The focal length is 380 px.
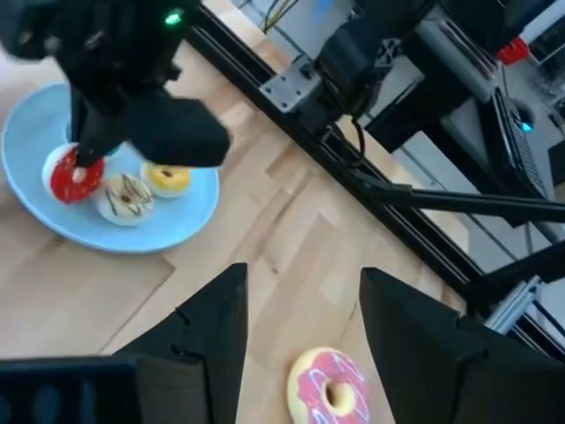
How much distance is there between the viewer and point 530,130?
3.459 ft

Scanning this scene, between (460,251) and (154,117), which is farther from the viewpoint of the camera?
(460,251)

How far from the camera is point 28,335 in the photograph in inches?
9.86

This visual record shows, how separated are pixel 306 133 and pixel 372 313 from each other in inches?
18.03

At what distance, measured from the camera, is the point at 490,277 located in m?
0.564

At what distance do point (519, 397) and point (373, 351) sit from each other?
0.160 ft

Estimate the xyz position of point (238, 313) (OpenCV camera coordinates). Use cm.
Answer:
(-1.0, 2.3, 8.6)

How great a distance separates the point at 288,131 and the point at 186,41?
185 mm

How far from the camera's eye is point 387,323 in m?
0.090

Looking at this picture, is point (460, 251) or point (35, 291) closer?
point (35, 291)

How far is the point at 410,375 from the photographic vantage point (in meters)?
0.079

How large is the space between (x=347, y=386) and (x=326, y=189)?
0.870ft

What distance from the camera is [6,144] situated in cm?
28.9

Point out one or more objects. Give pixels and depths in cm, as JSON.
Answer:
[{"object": "small yellow donut", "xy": [170, 178], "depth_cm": 35.9}]

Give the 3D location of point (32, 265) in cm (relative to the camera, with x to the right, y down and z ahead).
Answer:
(-18.3, 3.9, 27.3)

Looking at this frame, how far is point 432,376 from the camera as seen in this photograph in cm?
7.1

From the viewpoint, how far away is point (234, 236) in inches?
15.46

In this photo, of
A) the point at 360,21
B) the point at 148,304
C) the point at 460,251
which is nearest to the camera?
the point at 148,304
